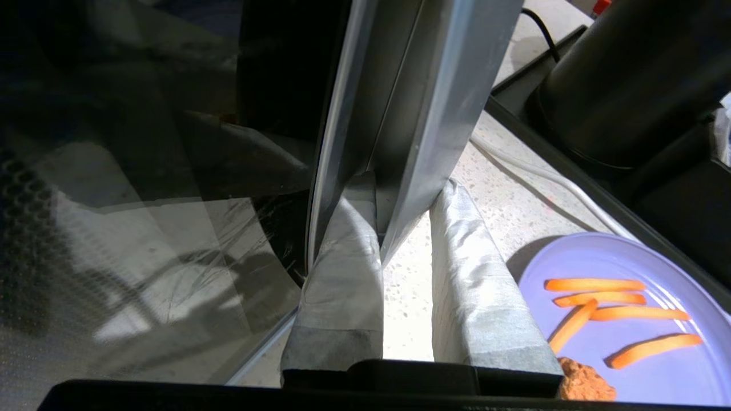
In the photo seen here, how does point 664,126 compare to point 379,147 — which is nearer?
point 379,147

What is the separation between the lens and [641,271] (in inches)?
11.75

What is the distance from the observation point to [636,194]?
0.321m

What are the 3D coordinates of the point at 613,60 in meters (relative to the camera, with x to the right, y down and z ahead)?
(0.184, -0.110, 0.272)

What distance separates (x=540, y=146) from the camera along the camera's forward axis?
0.342 meters

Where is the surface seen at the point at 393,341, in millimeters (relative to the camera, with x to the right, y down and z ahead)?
(17, 87, 239)

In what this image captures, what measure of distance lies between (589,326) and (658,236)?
0.380 feet

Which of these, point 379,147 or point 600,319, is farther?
point 600,319

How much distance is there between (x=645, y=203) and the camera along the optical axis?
0.314 metres

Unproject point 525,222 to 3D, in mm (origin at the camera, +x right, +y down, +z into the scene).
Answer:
(131, 13, 306)

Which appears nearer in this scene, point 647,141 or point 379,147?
point 379,147

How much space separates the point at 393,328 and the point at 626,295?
7.65 inches

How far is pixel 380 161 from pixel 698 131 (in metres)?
0.298

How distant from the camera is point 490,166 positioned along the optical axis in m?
0.330

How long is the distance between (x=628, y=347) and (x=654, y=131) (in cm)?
17.0

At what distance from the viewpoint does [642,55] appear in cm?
25.4

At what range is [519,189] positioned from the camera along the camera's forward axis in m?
0.322

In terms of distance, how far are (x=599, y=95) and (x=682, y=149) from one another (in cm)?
7.6

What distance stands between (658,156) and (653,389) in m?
0.185

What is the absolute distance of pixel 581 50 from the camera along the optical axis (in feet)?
0.991

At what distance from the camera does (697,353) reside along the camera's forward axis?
11.19 inches
